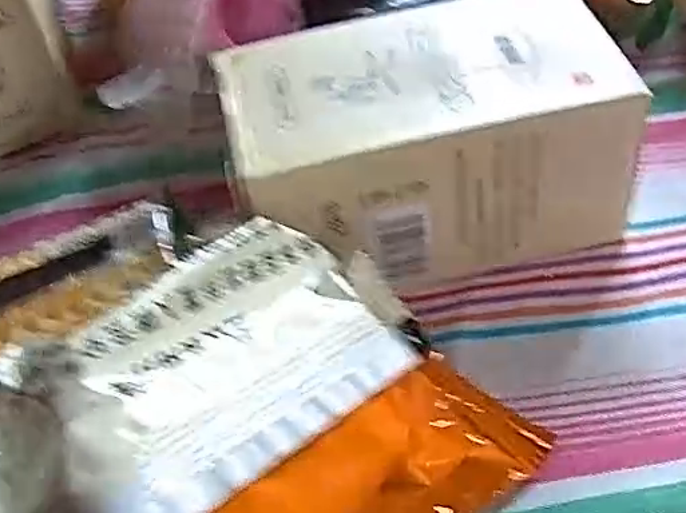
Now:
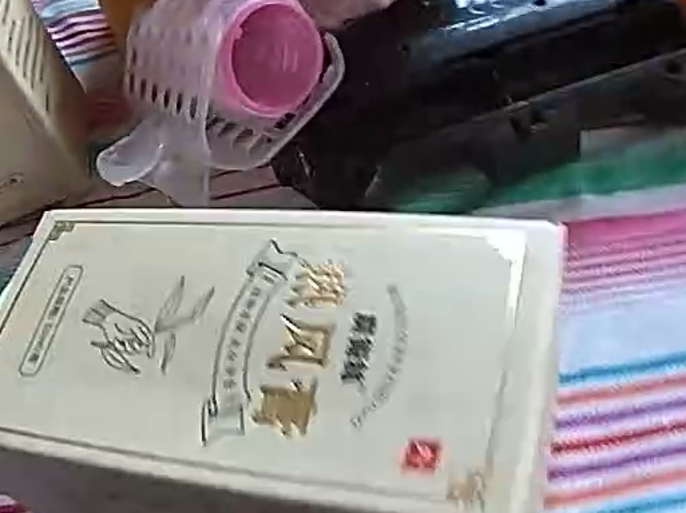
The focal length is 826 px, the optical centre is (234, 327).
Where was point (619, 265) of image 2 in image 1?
hidden
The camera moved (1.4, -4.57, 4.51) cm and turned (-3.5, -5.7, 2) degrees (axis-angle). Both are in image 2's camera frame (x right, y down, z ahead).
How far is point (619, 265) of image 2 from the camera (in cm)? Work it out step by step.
In image 1: hidden, so can't triangulate
Estimated depth ≈ 16.3 cm
